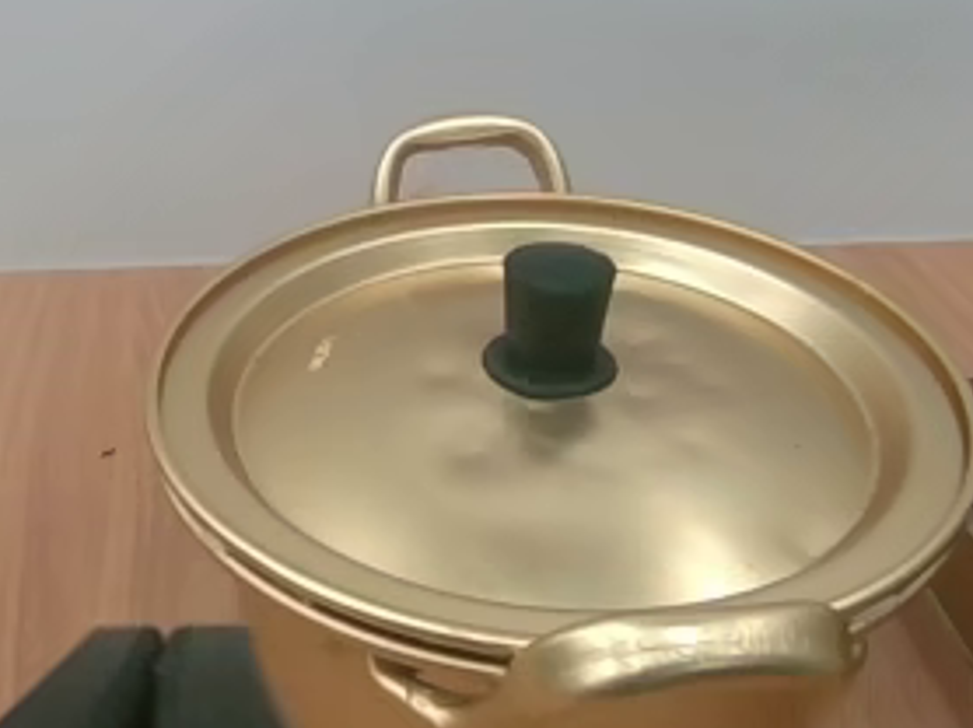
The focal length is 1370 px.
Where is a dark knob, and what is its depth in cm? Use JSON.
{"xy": [551, 358], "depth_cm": 27.9}
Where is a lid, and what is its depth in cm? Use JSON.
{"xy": [481, 421], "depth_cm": 27.5}
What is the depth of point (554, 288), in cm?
27.0
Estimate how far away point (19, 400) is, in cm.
42.6
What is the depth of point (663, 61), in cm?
47.0
